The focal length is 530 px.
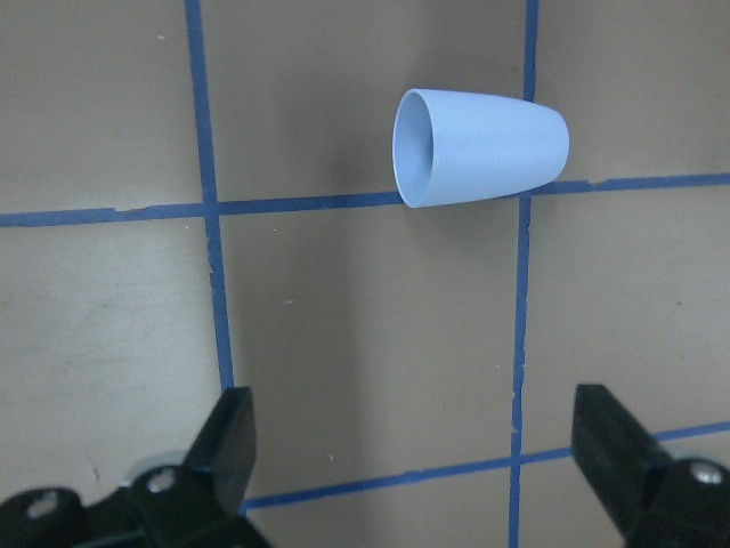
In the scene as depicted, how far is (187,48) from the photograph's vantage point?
1.166ft

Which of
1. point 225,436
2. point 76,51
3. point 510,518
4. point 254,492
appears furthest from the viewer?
point 510,518

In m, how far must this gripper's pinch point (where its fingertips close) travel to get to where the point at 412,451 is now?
0.317

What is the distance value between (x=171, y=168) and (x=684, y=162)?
0.407 metres

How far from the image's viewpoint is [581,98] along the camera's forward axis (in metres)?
0.415

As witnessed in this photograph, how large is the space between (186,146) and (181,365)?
161mm

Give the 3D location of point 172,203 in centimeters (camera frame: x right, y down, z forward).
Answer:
(-14.2, -4.8, 37.5)

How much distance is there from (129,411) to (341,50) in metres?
0.307

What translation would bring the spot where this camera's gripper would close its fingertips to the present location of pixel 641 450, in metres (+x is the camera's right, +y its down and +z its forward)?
(0.044, -0.002, -0.049)

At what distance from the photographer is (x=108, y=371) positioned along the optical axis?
1.285 ft

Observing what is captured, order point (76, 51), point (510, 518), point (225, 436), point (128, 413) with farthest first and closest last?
1. point (510, 518)
2. point (128, 413)
3. point (76, 51)
4. point (225, 436)

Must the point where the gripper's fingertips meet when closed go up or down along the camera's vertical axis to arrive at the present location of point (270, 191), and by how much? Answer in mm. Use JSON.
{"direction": "up", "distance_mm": 97}

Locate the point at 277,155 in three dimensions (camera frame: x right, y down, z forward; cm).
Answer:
(-6.9, -8.3, 38.1)

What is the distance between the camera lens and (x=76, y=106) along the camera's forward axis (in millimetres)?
351

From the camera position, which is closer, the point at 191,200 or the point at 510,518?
the point at 191,200

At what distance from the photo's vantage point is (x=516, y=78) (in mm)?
402

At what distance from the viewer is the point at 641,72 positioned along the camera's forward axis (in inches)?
16.51

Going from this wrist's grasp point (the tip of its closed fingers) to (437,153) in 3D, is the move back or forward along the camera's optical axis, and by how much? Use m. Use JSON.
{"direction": "forward", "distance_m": 0.165}

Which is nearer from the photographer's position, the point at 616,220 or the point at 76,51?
the point at 76,51

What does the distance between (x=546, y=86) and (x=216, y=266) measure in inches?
11.18

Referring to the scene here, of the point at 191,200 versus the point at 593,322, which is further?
the point at 593,322

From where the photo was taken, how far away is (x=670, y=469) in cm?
10.6

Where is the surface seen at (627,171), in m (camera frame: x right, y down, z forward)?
(0.207, -0.082, 0.436)

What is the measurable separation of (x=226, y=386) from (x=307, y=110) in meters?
0.216

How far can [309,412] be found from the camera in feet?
1.406

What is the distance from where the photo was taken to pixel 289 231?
39.4 cm

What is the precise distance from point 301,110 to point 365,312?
158 millimetres
